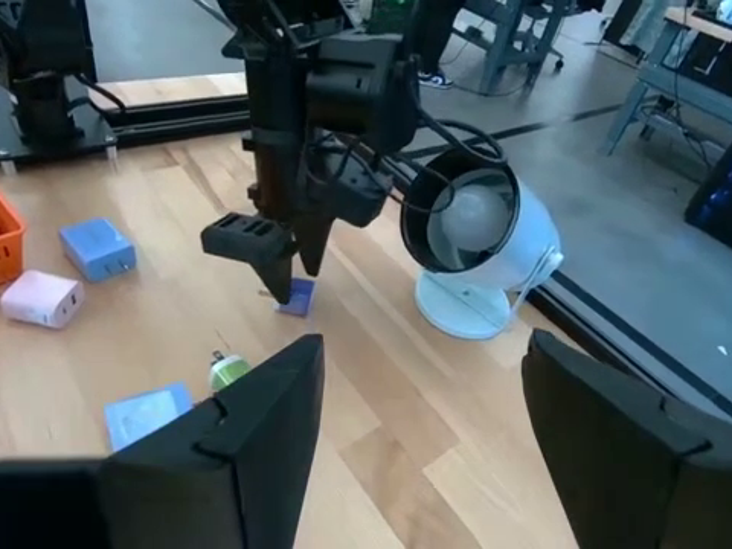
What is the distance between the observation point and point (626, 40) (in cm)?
497.5

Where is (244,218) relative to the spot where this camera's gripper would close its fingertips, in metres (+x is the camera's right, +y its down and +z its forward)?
(-0.106, -0.060, 0.272)

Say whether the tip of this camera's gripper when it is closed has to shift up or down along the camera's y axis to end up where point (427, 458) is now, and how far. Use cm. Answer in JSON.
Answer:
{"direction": "down", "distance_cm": 13.0}

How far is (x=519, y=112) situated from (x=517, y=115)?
0.046 meters

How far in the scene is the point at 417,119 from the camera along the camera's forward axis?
0.366 m

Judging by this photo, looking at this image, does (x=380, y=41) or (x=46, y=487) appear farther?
(x=380, y=41)

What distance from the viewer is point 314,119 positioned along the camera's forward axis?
1.183ft

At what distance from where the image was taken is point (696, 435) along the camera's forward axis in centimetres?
6.1

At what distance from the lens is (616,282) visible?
2080mm

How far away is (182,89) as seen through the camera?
2.522ft

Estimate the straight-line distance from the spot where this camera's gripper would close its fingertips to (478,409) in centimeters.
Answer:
35.7

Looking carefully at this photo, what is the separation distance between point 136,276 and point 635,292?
6.838ft

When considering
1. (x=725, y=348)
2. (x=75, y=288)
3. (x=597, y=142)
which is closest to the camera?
(x=75, y=288)

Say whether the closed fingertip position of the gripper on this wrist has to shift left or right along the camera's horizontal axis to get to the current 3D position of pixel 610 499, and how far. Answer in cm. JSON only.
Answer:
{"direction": "right", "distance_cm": 2.2}

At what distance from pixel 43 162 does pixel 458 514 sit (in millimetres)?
583

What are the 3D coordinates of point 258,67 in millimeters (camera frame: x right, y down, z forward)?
(-76, -148, 354)

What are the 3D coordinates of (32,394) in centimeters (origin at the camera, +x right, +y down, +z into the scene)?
(-25.1, 9.0, 38.0)

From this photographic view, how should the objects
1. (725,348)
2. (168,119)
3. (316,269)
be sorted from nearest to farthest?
(316,269) → (168,119) → (725,348)

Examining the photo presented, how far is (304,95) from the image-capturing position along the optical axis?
14.55 inches

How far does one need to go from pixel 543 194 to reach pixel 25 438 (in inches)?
99.88

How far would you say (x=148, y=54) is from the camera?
9.522 ft

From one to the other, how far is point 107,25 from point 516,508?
144.75 inches

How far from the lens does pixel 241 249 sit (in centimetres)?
36.1

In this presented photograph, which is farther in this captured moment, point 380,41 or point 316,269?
point 316,269

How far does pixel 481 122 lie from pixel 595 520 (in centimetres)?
321.7

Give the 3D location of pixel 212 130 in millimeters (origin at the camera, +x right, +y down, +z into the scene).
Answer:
(-214, -202, 700)

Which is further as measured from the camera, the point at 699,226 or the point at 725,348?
the point at 699,226
